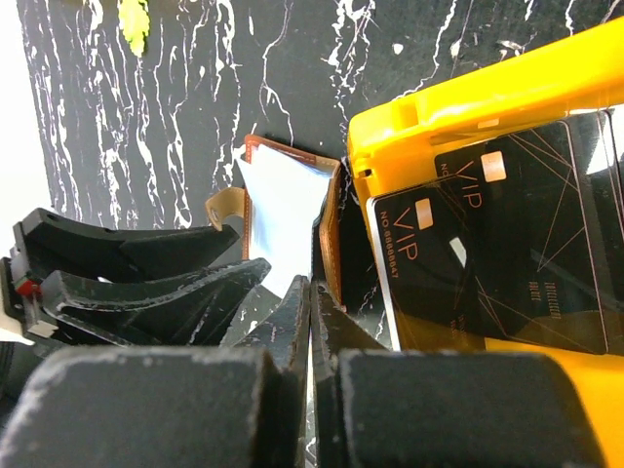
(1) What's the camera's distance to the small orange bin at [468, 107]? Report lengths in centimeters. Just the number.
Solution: 8.3
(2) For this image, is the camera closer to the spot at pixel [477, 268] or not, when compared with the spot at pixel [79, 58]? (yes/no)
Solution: Yes
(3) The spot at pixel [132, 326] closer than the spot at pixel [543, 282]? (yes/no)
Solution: No
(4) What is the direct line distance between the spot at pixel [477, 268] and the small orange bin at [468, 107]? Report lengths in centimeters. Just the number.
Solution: 9.7
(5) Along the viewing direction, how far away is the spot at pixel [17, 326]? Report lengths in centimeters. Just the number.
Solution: 16.0
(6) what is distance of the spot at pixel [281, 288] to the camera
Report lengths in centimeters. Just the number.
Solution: 25.0
